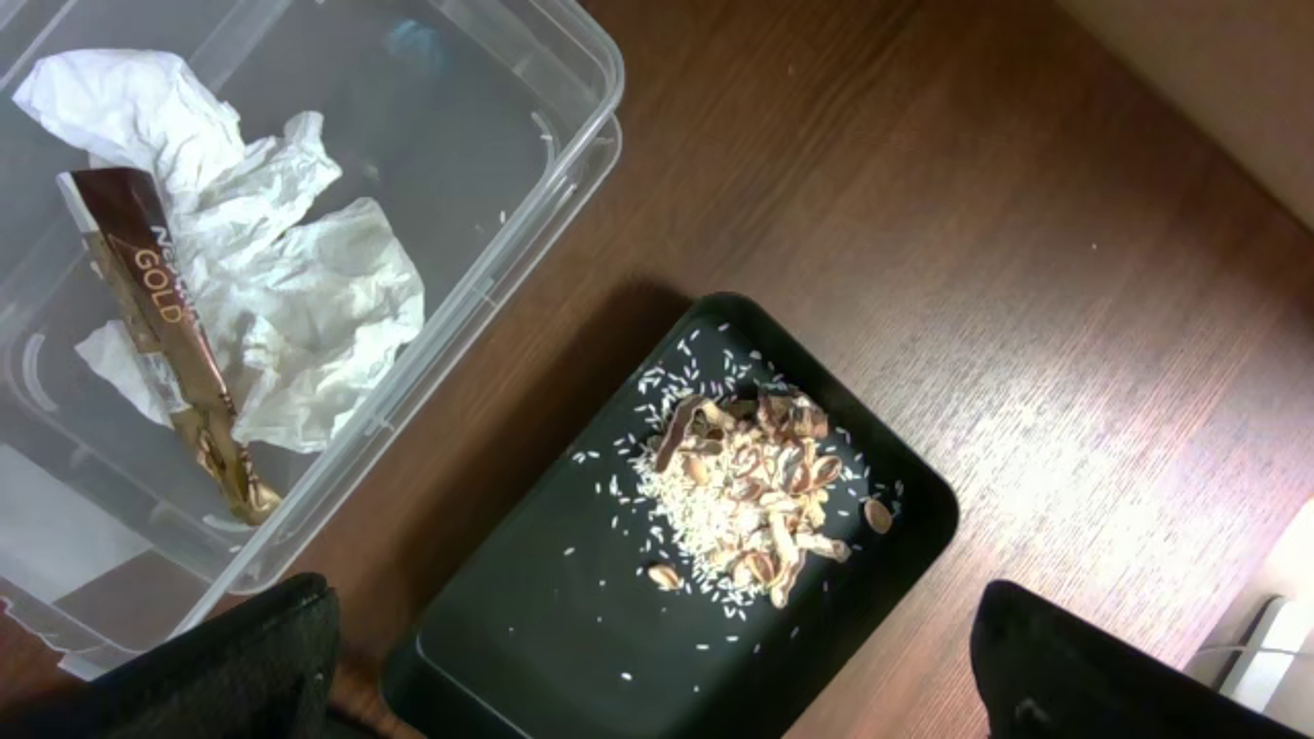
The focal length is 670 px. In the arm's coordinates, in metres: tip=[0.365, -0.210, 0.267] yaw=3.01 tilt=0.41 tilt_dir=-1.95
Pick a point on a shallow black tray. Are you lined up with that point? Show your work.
Shallow black tray: at (518, 653)
Spot straight below the gripper: (602, 416)
Error right in the image ~ -0.046 m
Error up in the image ~ -0.132 m
Image right, in the arm's axes = (cos(yaw), sin(yaw)) = (cos(3.01), sin(3.01)) = (-0.991, 0.131)
Image up, in the arm's axes = (-sin(yaw), cos(yaw)) = (-0.131, -0.991)
Move = error right * image right + error up * image up = -0.046 * (-0.991, 0.131) + (-0.132) * (-0.131, -0.991) = (0.063, 0.125) m
New position = tip + move = (0.365, -0.210) + (0.063, 0.125) = (0.428, -0.085) m
Length of the move = sqrt(0.063**2 + 0.125**2) = 0.140 m
Lined up (within 0.02 m)? 0.140 >= 0.02, so no
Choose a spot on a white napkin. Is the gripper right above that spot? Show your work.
White napkin: at (308, 290)
Spot straight below the gripper: (602, 416)
Error right in the image ~ -0.144 m
Error up in the image ~ 0.065 m
Image right, in the arm's axes = (cos(yaw), sin(yaw)) = (cos(3.01), sin(3.01)) = (-0.991, 0.131)
Image up, in the arm's axes = (-sin(yaw), cos(yaw)) = (-0.131, -0.991)
Move = error right * image right + error up * image up = -0.144 * (-0.991, 0.131) + 0.065 * (-0.131, -0.991) = (0.134, -0.083) m
New position = tip + move = (0.365, -0.210) + (0.134, -0.083) = (0.499, -0.293) m
Length of the move = sqrt(0.134**2 + (-0.083)**2) = 0.158 m
Lined up (within 0.02 m)? 0.158 >= 0.02, so no
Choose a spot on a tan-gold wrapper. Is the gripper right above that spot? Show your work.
Tan-gold wrapper: at (111, 196)
Spot straight below the gripper: (602, 416)
Error right in the image ~ -0.206 m
Error up in the image ~ 0.101 m
Image right, in the arm's axes = (cos(yaw), sin(yaw)) = (cos(3.01), sin(3.01)) = (-0.991, 0.131)
Image up, in the arm's axes = (-sin(yaw), cos(yaw)) = (-0.131, -0.991)
Move = error right * image right + error up * image up = -0.206 * (-0.991, 0.131) + 0.101 * (-0.131, -0.991) = (0.191, -0.127) m
New position = tip + move = (0.365, -0.210) + (0.191, -0.127) = (0.556, -0.337) m
Length of the move = sqrt(0.191**2 + (-0.127)**2) = 0.229 m
Lined up (within 0.02 m)? 0.229 >= 0.02, so no
